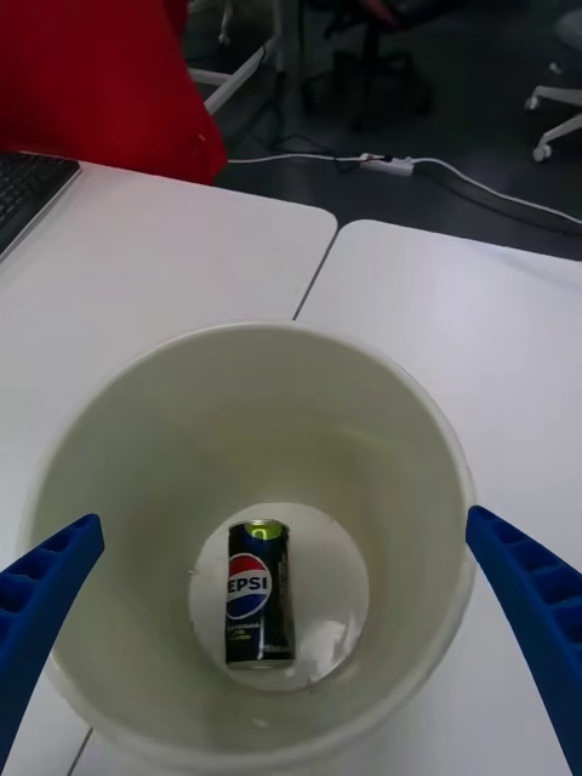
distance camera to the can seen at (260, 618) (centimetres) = 35
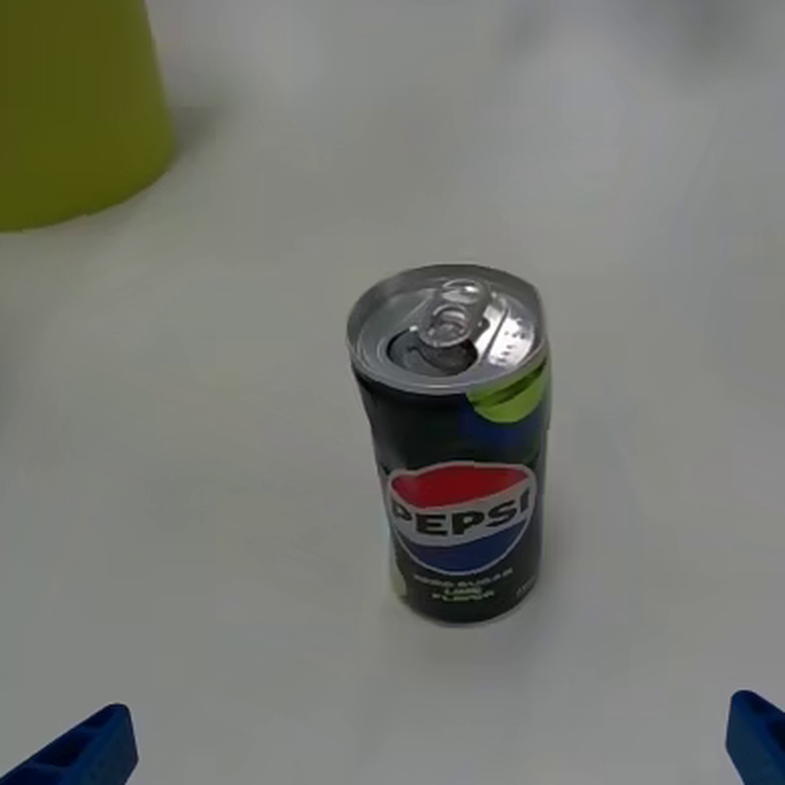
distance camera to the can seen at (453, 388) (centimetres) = 19
